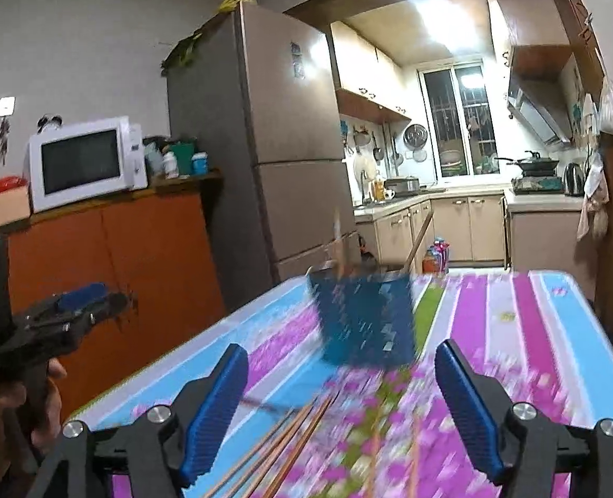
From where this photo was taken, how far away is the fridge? 1190 mm.
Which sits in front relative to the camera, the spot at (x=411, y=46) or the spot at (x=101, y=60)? The spot at (x=101, y=60).
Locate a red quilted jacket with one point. No red quilted jacket in view.
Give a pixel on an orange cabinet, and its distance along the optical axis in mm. (x=119, y=256), 915 mm
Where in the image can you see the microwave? (x=81, y=166)
